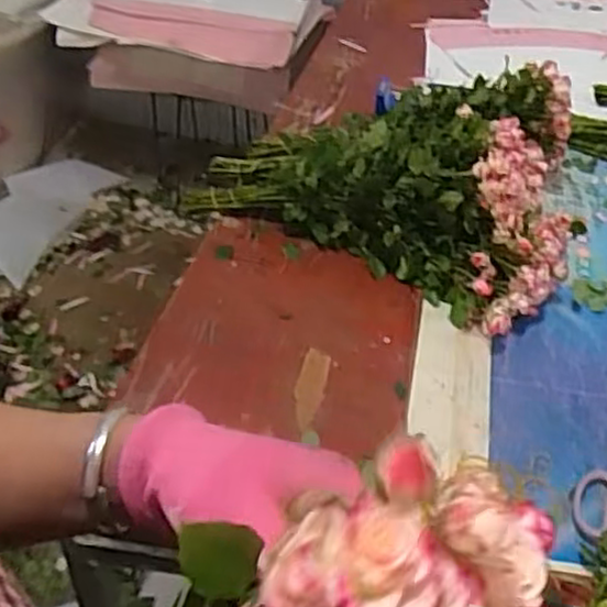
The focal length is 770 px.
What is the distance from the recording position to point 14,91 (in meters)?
2.239

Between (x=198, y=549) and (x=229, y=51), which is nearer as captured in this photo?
(x=198, y=549)

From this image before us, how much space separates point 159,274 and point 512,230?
1.334 meters

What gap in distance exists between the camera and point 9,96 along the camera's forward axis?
2.221 meters

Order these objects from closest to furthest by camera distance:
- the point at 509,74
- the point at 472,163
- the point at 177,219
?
1. the point at 472,163
2. the point at 509,74
3. the point at 177,219

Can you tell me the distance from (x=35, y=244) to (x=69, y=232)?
8.9 cm

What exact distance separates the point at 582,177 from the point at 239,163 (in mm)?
561

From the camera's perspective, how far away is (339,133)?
1.166m

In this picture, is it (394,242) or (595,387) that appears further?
(394,242)

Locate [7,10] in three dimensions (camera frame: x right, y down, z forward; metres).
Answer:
(-0.730, -0.730, 1.944)

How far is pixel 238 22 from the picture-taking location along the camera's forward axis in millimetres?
1851

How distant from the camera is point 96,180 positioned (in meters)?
2.309

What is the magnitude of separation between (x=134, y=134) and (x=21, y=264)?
23.51 inches

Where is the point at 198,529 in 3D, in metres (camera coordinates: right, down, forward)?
(-0.032, 0.071, 0.267)

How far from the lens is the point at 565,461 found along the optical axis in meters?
0.842

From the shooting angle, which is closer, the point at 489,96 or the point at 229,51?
the point at 489,96

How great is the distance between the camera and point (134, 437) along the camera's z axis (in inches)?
15.05

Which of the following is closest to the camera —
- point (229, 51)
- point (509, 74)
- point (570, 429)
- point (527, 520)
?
point (527, 520)

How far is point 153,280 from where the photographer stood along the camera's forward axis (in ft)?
6.932

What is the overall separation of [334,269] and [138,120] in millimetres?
1617

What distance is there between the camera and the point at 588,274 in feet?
3.518

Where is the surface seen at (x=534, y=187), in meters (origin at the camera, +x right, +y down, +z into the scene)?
(0.333, -0.166, 1.069)

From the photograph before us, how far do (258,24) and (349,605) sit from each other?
180.4cm
